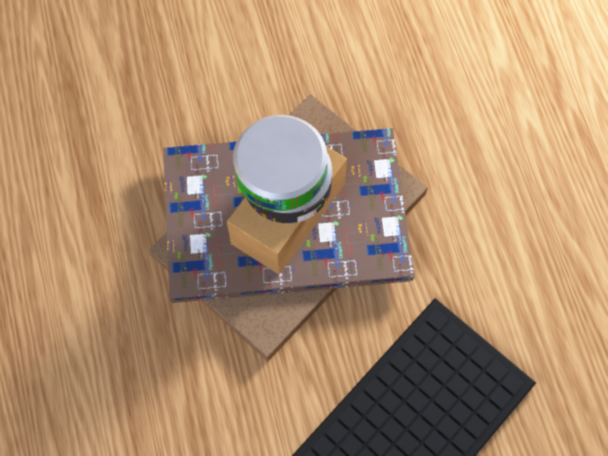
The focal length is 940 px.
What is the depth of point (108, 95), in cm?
105.8
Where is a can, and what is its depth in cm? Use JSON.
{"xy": [280, 162], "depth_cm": 84.0}
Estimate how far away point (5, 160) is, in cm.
102.8
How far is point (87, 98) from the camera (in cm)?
105.7
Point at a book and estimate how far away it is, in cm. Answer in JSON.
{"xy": [328, 254], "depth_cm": 94.8}
